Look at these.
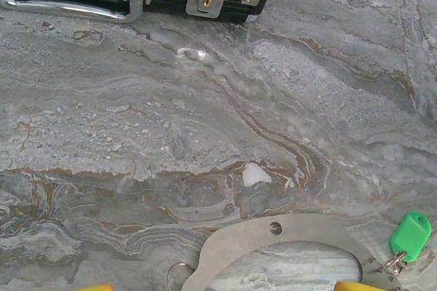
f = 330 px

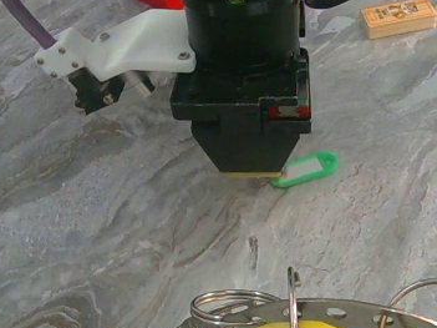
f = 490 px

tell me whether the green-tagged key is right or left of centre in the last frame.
right
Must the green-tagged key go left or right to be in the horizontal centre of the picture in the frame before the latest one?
left
